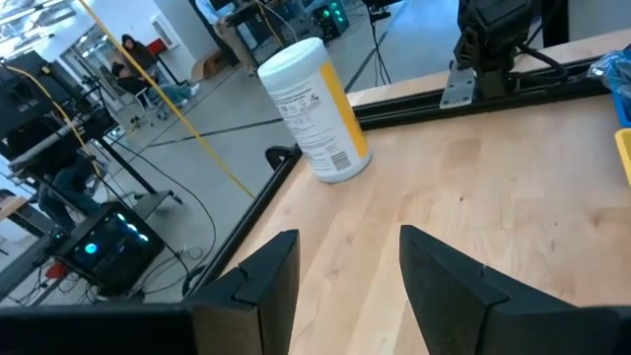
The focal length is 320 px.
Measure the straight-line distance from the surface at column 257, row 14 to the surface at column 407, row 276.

4.78 metres

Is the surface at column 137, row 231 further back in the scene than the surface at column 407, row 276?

yes

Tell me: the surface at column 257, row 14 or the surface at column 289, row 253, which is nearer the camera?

the surface at column 289, row 253

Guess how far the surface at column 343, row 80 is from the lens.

3.19 metres

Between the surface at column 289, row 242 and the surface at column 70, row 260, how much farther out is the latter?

1.82 metres

